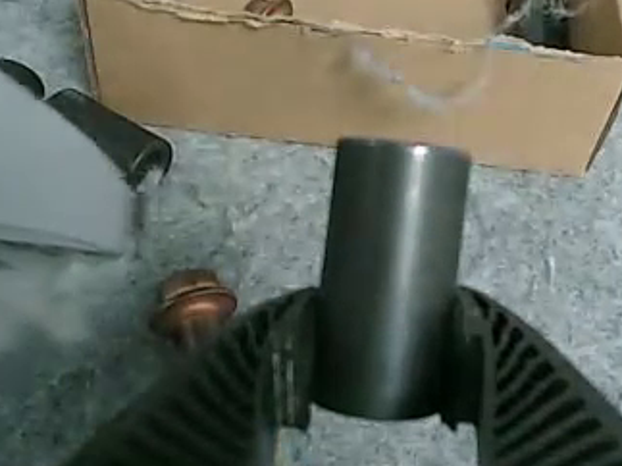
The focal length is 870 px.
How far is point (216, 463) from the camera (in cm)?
9.0
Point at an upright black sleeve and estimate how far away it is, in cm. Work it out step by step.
Pixel: (391, 260)
Edge pixels: (373, 418), (405, 142)
Apparent span = sqrt((405 - 373)^2 + (418 - 142)^2) = 278 px
Real span: about 3.8 cm
Depth = focal length * real span / apparent span = 870 * 3.8 / 278 = 11.9 cm
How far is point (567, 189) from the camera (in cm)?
27.1
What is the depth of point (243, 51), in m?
0.23
